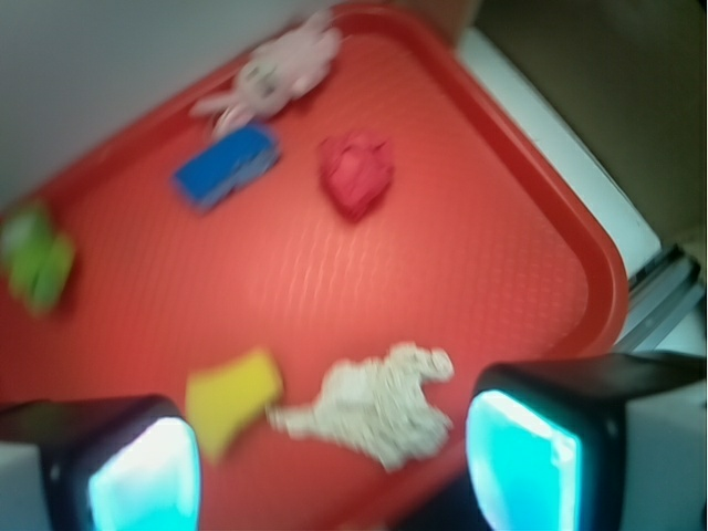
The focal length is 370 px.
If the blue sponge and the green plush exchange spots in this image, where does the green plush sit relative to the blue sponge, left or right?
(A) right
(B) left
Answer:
A
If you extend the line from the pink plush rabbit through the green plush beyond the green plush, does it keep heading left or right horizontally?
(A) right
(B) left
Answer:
B
